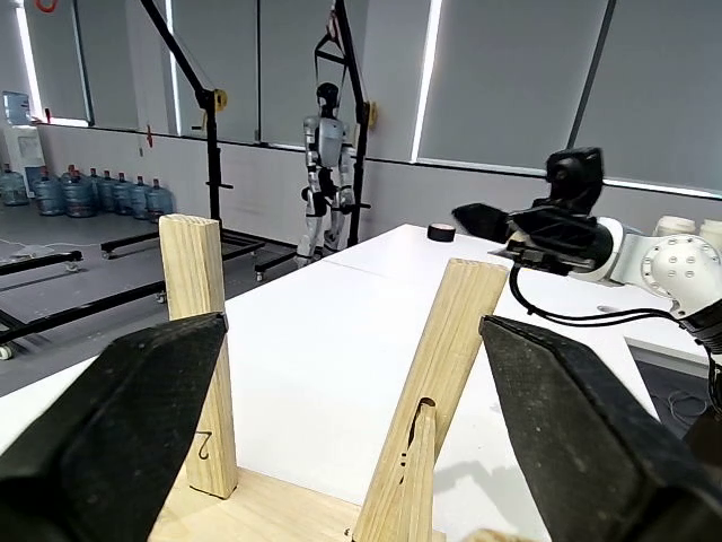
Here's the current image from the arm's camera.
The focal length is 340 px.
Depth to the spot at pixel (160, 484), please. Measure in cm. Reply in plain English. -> The camera sees the spot at pixel (160, 484) at a depth of 6.8 cm.
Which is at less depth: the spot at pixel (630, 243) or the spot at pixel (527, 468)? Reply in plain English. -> From the camera's viewpoint, the closer of the spot at pixel (630, 243) and the spot at pixel (527, 468) is the spot at pixel (527, 468).
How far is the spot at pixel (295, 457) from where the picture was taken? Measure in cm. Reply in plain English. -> Relative to the camera, the spot at pixel (295, 457) sits at a depth of 32.1 cm.
